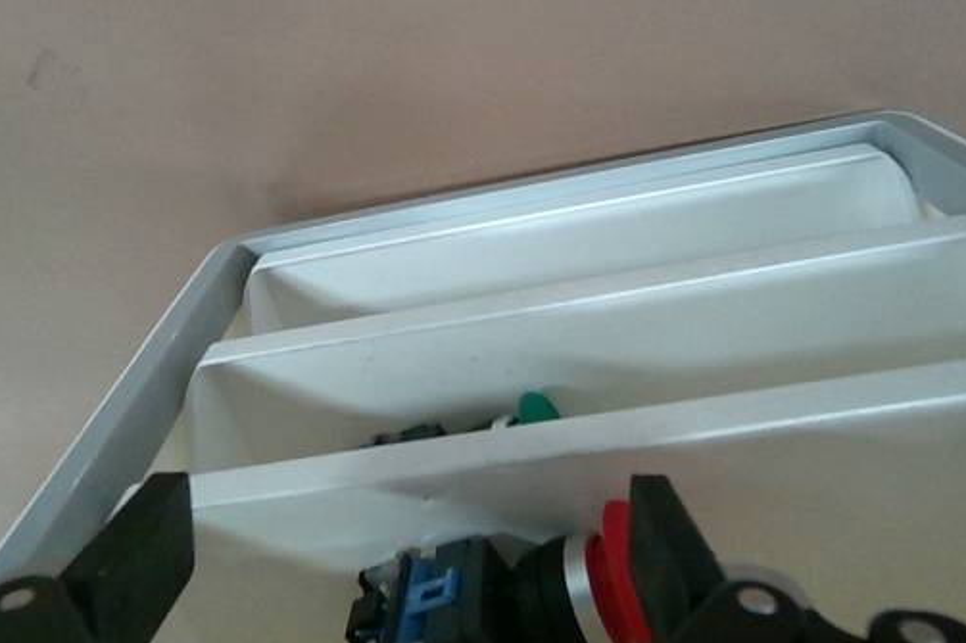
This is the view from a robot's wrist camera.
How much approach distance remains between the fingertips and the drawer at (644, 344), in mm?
75mm from the fingertips.

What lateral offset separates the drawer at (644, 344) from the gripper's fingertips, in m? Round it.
Looks like 0.07m right.

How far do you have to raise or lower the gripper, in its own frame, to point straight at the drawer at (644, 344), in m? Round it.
Go 0.02m up.

